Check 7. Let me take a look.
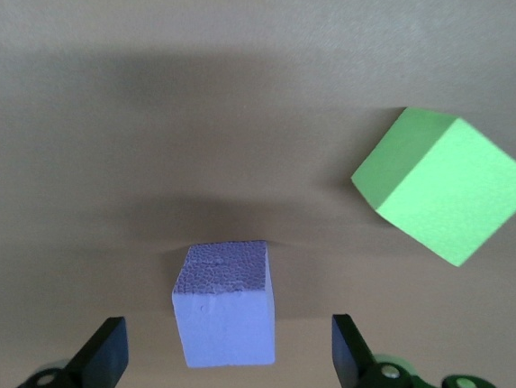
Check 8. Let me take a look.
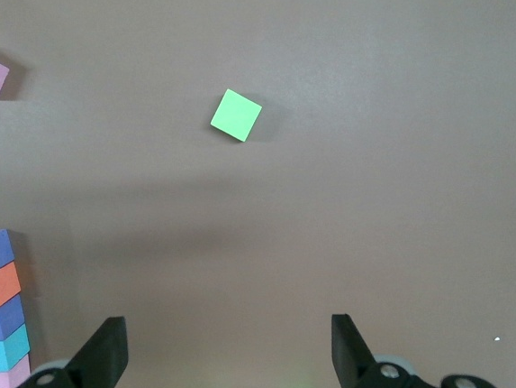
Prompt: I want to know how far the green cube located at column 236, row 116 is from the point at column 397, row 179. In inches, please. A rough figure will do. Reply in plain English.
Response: About 12 inches apart.

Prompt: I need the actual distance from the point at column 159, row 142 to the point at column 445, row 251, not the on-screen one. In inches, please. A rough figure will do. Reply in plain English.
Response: Roughly 22 inches.

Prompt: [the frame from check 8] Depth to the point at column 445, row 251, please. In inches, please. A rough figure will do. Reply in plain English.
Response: Its depth is about 25 inches.

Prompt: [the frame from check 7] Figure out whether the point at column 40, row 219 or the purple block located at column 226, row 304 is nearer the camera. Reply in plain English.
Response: Closer: the purple block located at column 226, row 304

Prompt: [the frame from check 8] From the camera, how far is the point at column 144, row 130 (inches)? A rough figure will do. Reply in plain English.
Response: Somewhere near 24 inches.

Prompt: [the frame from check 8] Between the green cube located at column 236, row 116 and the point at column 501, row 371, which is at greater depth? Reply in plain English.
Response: It's the point at column 501, row 371.

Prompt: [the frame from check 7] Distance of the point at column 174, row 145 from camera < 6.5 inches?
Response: no

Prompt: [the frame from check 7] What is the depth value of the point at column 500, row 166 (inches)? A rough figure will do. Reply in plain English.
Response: 7 inches or so.

